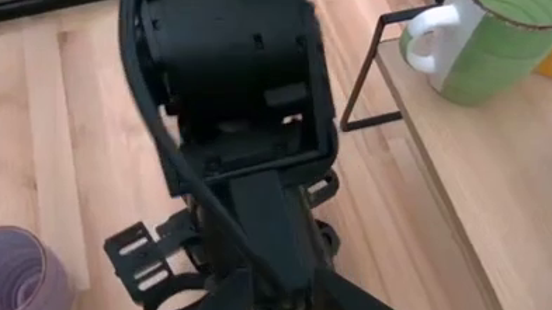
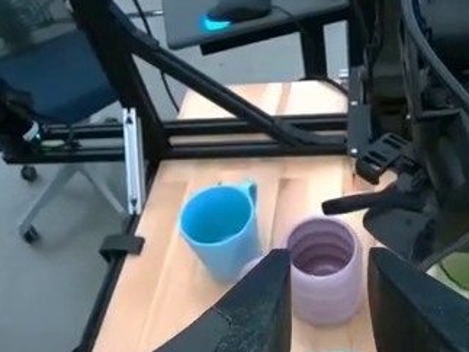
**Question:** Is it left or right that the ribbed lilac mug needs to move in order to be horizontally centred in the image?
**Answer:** Left

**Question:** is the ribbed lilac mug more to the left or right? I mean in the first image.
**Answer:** Left

